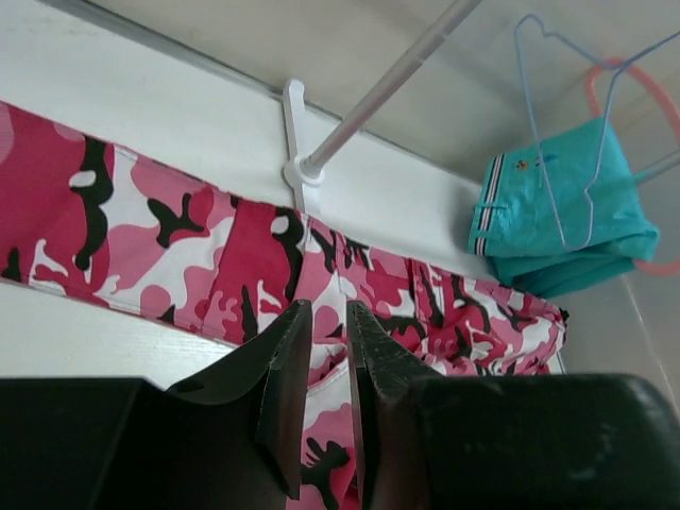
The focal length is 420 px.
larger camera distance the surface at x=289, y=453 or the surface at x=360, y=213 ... the surface at x=360, y=213
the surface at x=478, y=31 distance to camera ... 66cm
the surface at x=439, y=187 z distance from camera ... 85cm
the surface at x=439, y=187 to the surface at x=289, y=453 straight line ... 80cm
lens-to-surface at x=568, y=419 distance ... 3cm
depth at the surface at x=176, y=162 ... 53cm
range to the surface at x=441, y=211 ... 81cm
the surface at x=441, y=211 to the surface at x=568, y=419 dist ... 81cm
